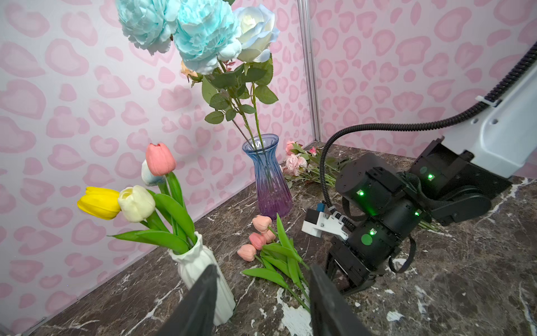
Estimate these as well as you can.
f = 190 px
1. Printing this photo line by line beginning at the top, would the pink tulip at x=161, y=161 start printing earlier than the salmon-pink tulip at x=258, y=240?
yes
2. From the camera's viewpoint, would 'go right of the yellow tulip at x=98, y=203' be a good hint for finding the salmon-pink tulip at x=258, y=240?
yes
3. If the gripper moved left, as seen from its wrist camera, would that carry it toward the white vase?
yes
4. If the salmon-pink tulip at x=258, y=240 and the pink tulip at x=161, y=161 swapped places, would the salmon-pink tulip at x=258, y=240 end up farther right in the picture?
no
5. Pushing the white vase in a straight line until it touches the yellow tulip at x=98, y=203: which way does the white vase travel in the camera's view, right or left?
left
